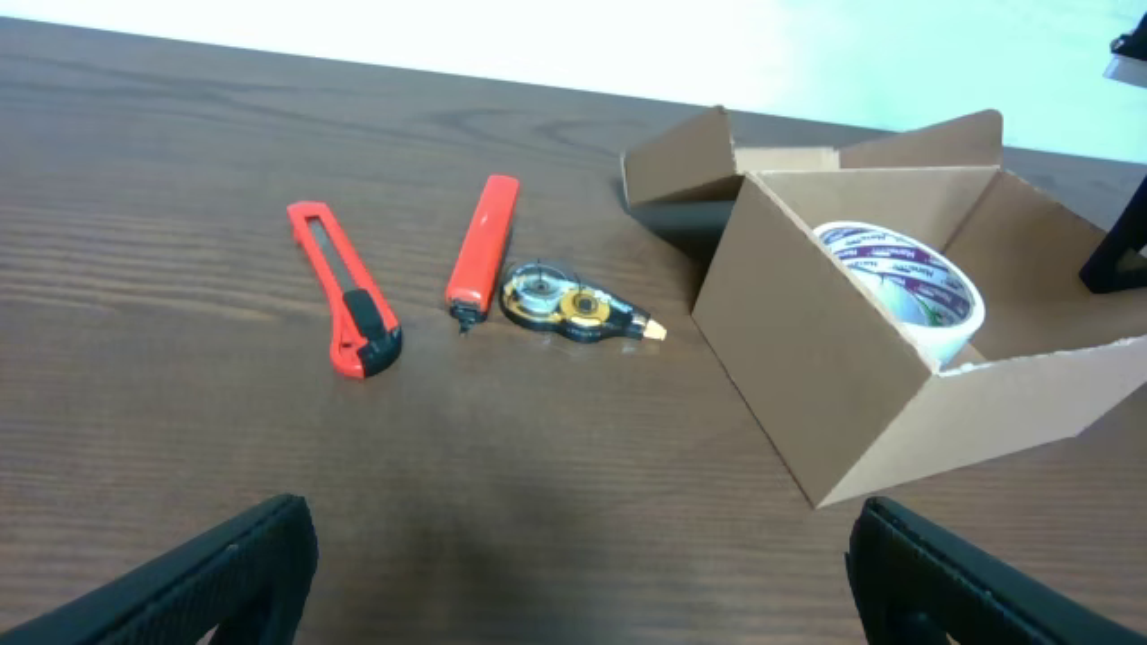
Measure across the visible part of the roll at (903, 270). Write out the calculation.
Actual size ≈ 8.2 cm
Edges: (855, 222), (969, 336)
Size in the image = √((969 - 855)² + (336 - 222)²) = 161 px
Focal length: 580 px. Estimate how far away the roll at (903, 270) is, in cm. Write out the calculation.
Distance = focal length × actual size / size in the image = 580 × 8.2 / 161 = 29.5 cm
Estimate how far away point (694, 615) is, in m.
0.228
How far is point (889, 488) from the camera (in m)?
0.288
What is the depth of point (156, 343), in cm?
27.9
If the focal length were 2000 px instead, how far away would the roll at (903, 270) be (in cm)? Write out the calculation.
Distance = focal length × actual size / size in the image = 2000 × 8.2 / 161 = 101.9 cm
